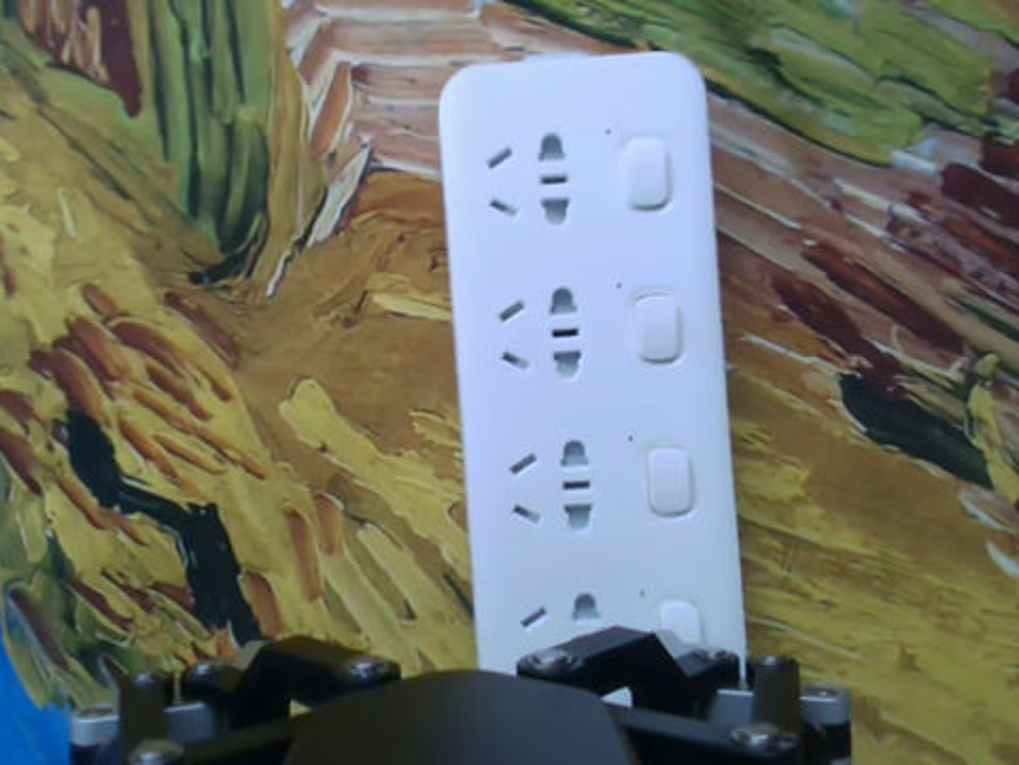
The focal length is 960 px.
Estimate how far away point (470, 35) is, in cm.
28.7
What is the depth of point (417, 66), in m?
0.287
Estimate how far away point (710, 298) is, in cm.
26.2
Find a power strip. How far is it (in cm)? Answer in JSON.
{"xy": [576, 139], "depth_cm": 26.0}
